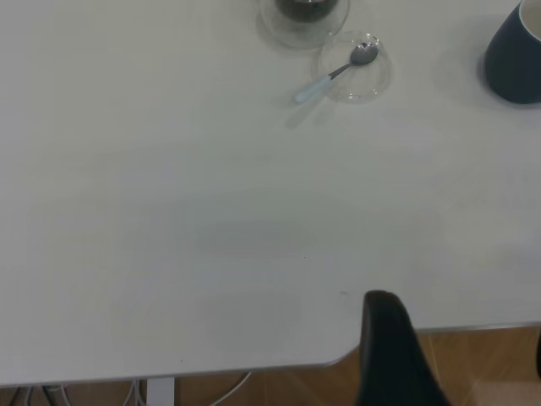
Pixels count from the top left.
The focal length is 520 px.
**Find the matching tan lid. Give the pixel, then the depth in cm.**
no matching tan lid visible

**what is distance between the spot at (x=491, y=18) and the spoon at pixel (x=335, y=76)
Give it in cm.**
21.3

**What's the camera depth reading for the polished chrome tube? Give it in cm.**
can't see any polished chrome tube

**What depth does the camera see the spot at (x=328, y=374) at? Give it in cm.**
141.7

